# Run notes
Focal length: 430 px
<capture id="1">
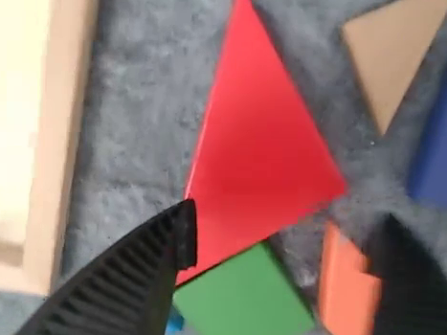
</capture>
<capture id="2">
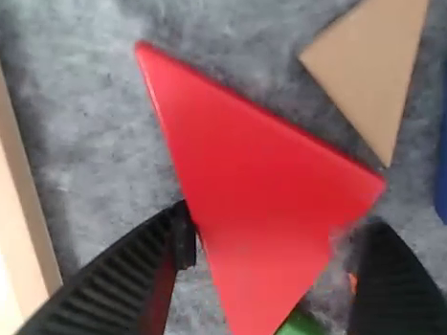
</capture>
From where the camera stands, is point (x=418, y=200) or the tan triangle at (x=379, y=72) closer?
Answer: The tan triangle at (x=379, y=72).
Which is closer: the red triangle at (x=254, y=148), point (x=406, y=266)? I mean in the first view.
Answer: Point (x=406, y=266).
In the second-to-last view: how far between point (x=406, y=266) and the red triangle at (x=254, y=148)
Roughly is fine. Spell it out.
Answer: Two inches.
